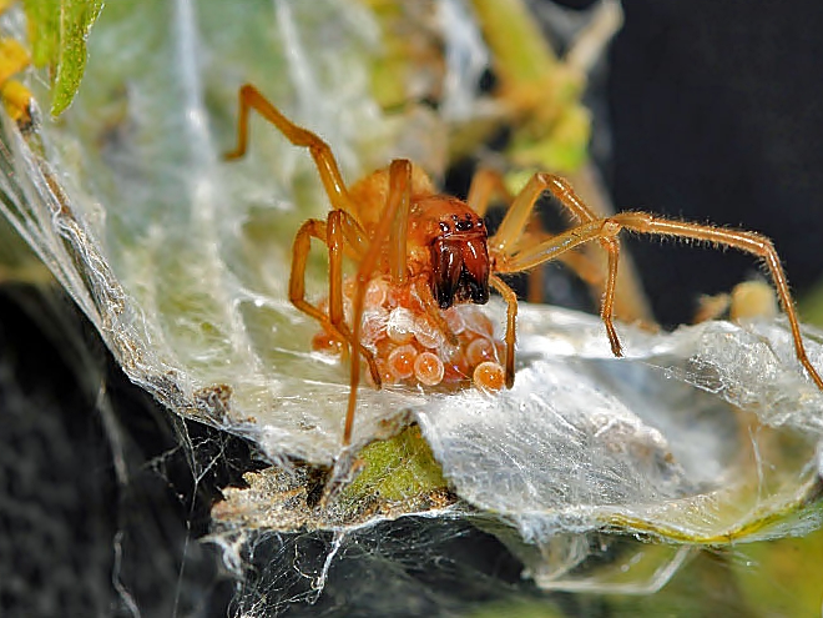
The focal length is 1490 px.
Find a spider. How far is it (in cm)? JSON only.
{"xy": [454, 260], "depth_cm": 5.6}
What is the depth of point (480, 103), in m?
0.074
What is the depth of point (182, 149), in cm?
6.5
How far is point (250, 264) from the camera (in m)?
0.063
